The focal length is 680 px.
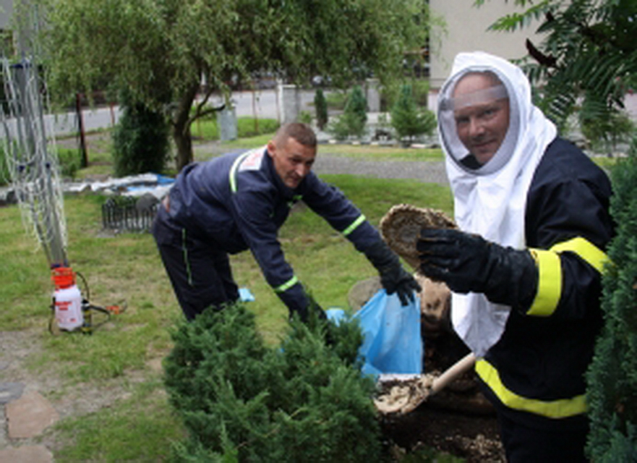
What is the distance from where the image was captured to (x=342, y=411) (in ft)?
7.80

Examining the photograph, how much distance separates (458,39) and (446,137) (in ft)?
65.7

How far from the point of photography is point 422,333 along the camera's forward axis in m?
3.93

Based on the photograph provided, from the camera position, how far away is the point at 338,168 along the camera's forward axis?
1441 centimetres

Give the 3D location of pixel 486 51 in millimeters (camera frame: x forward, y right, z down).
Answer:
(19422, 4846, -5189)

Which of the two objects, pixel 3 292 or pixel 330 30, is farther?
pixel 330 30

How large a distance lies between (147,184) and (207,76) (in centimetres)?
289

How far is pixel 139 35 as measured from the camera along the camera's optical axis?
8336mm

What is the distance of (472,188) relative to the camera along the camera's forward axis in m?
2.09

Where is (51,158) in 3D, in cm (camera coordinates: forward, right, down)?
(571, -225, -62)

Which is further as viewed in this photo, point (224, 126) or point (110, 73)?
point (224, 126)

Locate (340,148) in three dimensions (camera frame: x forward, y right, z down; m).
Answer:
(17.91, 0.59, -2.20)

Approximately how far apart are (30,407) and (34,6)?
3.23m

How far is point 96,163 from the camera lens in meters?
15.7

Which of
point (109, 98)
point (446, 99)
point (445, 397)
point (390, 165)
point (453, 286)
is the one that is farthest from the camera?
point (390, 165)

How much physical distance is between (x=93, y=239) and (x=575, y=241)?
7842 mm

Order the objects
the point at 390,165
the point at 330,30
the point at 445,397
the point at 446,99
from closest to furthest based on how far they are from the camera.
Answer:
the point at 446,99 < the point at 445,397 < the point at 330,30 < the point at 390,165

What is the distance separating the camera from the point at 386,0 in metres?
9.69

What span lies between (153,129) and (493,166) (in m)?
11.2

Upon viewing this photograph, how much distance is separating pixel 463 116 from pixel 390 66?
798 centimetres

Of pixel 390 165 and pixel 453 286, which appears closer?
pixel 453 286

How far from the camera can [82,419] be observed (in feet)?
13.4

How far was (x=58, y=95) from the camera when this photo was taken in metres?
9.85
